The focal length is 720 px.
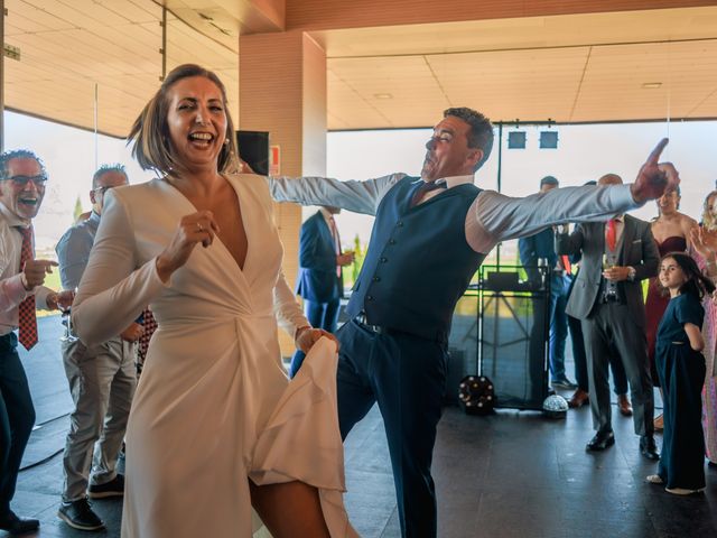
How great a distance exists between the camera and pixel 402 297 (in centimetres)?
244

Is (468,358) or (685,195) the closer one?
(468,358)

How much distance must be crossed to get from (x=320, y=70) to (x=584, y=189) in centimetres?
603

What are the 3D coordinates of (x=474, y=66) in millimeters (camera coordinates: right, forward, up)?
(1364, 8461, 2378)

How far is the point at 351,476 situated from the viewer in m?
4.11

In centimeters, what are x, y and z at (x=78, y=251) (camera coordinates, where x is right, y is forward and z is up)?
(-141, 363, 9)

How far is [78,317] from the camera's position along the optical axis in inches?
59.7

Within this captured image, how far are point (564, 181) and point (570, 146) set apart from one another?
697 millimetres

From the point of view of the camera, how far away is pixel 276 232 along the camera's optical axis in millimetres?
1798

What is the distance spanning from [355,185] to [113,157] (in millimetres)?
3245

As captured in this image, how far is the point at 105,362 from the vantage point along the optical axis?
355cm

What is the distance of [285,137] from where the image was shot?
7219 millimetres

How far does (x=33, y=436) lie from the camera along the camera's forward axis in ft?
16.2

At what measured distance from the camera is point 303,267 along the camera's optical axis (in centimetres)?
619

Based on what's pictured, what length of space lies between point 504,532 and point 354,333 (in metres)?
1.42

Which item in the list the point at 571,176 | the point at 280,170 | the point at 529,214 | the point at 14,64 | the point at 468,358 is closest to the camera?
the point at 529,214

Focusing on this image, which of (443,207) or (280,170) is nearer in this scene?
(443,207)

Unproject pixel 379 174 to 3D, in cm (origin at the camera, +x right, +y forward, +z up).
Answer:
(28, 977, 128)

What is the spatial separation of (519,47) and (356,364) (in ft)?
19.9

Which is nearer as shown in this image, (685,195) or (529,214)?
(529,214)

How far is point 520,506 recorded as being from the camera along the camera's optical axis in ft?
12.0

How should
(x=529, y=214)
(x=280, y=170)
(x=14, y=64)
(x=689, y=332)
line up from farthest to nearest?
(x=280, y=170)
(x=14, y=64)
(x=689, y=332)
(x=529, y=214)

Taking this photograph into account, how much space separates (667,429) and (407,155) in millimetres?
6864
